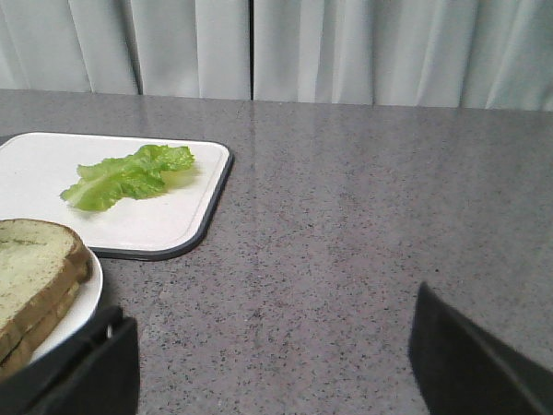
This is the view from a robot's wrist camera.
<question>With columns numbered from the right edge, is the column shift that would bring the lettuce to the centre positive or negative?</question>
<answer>Negative.</answer>
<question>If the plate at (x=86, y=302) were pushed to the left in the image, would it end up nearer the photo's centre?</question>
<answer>No.</answer>
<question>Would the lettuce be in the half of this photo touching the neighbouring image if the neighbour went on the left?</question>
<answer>Yes.</answer>
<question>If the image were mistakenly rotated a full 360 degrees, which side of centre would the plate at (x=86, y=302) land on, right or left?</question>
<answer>Left.</answer>
